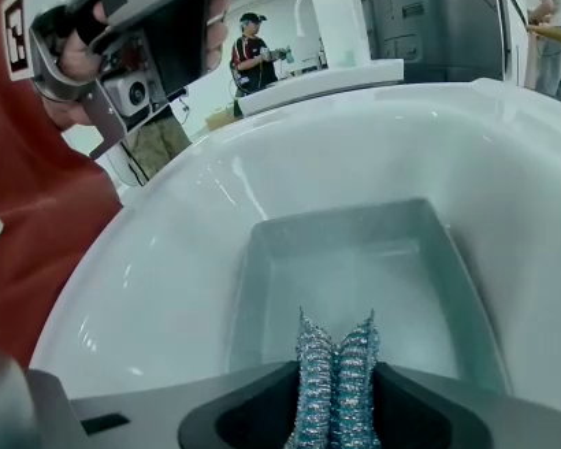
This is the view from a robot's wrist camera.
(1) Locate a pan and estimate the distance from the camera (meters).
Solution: <341, 258>, 0.19 m
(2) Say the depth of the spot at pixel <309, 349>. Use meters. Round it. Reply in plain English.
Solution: I'd estimate 0.08 m.
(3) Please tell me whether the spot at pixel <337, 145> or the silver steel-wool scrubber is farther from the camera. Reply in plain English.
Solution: It would be the spot at pixel <337, 145>.
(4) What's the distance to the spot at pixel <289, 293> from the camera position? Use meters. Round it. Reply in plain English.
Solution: It's roughly 0.18 m from the lens.
